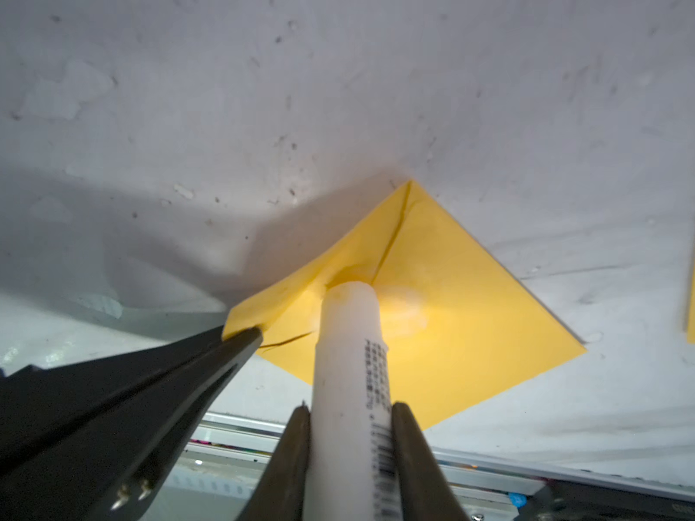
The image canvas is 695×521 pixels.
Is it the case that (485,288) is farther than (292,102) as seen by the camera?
Yes

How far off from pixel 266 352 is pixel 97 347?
0.307 ft

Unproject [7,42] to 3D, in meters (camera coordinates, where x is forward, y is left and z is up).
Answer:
(0.080, 0.094, 0.057)

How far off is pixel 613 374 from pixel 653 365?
16 millimetres

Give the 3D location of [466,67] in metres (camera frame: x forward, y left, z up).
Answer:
(0.076, -0.031, 0.047)

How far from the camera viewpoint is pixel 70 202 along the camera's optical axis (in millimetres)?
108

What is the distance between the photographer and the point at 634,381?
0.142m

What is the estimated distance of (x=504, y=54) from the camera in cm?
7.4

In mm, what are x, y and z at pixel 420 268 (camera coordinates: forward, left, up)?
(112, -28, -3)

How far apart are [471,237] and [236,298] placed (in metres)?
0.099

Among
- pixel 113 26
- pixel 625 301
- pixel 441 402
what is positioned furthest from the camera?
pixel 441 402

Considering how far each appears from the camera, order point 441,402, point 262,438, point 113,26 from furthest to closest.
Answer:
point 262,438, point 441,402, point 113,26

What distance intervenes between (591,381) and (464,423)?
0.068 m

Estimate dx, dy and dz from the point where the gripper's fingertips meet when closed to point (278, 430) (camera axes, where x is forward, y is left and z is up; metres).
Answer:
(0.102, 0.047, -0.057)

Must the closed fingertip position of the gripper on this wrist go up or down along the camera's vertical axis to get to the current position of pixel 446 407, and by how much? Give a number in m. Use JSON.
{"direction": "down", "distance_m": 0.028}

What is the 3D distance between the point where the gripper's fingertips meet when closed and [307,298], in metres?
0.048

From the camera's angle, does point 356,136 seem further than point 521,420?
No

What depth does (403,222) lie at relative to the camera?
10.2 cm

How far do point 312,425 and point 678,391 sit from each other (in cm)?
18.4

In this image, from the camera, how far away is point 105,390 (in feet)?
0.291

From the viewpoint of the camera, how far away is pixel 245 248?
11.4cm

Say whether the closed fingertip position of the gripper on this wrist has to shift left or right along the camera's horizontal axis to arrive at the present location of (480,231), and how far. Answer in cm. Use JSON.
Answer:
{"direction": "right", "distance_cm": 4.6}

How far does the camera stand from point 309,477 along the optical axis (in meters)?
0.070

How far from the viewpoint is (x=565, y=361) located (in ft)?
0.450

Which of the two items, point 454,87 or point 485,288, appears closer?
point 454,87

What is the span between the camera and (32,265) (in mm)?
127

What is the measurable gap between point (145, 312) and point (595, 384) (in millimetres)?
221
